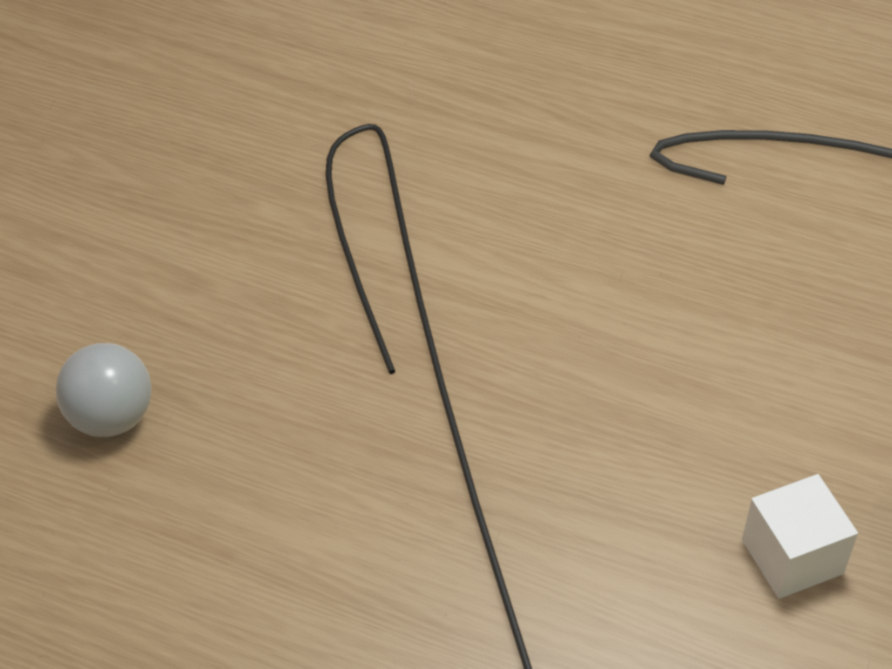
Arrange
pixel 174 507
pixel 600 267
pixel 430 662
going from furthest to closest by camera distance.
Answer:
1. pixel 600 267
2. pixel 174 507
3. pixel 430 662

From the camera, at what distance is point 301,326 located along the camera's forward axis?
0.786 metres

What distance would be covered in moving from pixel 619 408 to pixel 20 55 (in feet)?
1.324

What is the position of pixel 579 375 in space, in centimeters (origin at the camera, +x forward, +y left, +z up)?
(76.6, -6.3, -1.9)

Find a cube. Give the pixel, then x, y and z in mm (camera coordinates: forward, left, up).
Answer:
(799, 536), at (671, -145, -83)

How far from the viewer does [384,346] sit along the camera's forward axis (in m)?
0.774

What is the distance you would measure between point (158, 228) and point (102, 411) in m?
0.141

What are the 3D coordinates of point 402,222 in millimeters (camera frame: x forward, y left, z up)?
(825, 22, 56)

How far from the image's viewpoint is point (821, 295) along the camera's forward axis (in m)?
0.796

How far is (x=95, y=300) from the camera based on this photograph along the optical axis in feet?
2.617

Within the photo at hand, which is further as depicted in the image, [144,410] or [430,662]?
[144,410]

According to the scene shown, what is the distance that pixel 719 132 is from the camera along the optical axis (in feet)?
2.828

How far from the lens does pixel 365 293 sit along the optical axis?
2.610 ft

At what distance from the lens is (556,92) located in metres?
0.890

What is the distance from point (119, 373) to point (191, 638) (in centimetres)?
12.3

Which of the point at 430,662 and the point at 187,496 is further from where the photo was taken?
the point at 187,496

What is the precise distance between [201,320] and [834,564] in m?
0.316

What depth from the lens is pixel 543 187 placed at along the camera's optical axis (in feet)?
2.770
